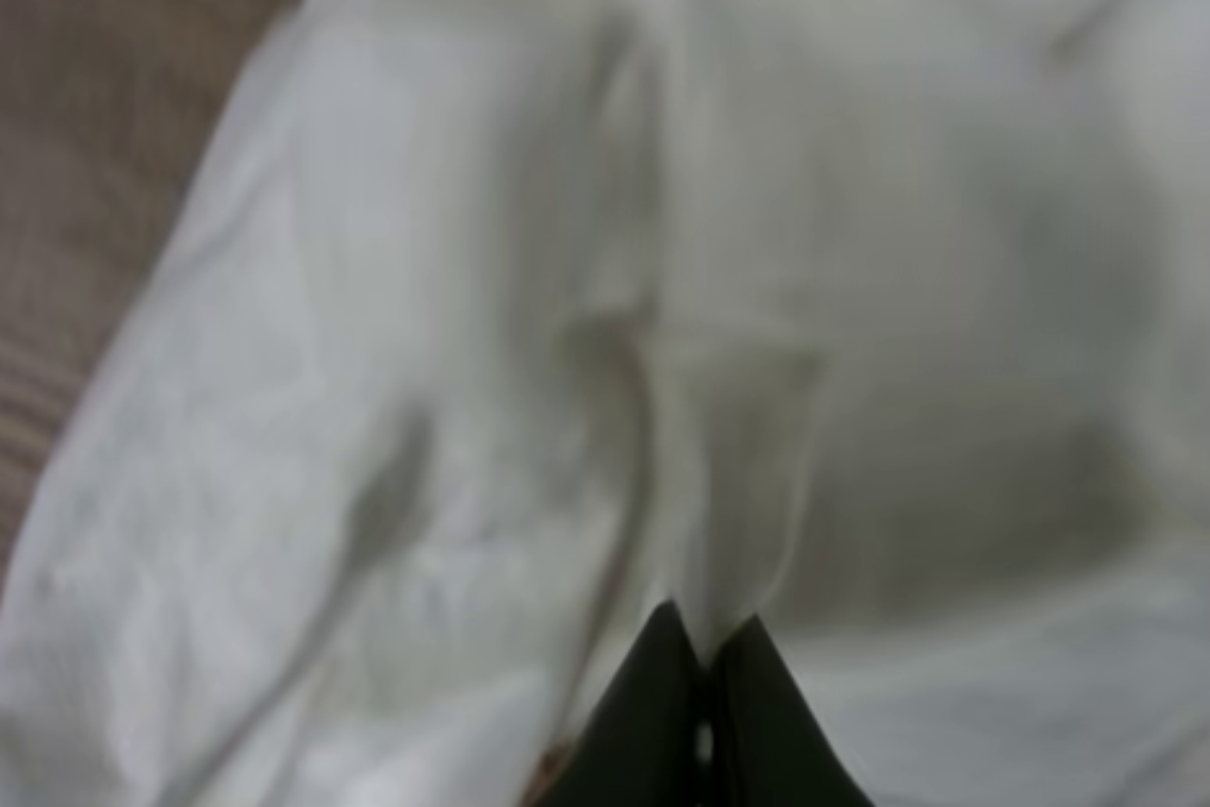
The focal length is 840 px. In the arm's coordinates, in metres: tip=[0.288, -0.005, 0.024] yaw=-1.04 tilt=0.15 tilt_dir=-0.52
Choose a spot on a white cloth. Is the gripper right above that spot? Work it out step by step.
White cloth: at (870, 257)
Spot straight below the gripper: (673, 458)
Offset right in the picture: about 0.030 m
Offset up in the picture: about 0.033 m
Picture right, in the arm's axes = (cos(yaw), sin(yaw)) = (cos(-1.04), sin(-1.04)) = (0.506, -0.862)
Picture up, in the arm's axes = (-sin(yaw), cos(yaw)) = (0.862, 0.506)
Move = offset right * picture right + offset up * picture up = 0.030 * (0.506, -0.862) + 0.033 * (0.862, 0.506) = (0.044, -0.009) m
Goal = tip + move = (0.288, -0.005) + (0.044, -0.009) = (0.332, -0.014) m
Distance to move = sqrt(0.044^2 + (-0.009)^2) = 0.045 m
Lined up (within 0.02 m)? 0.045 >= 0.02, so no
